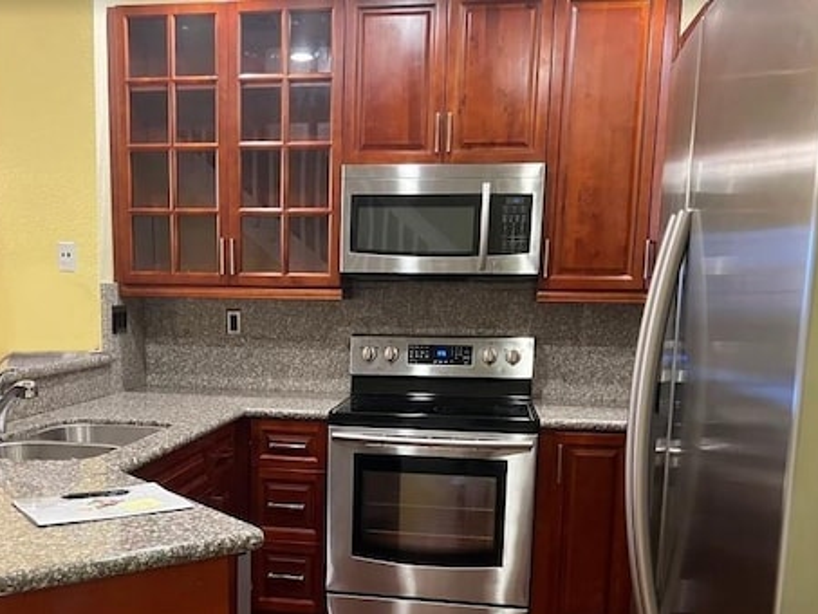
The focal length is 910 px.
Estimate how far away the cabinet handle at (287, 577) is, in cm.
355.1
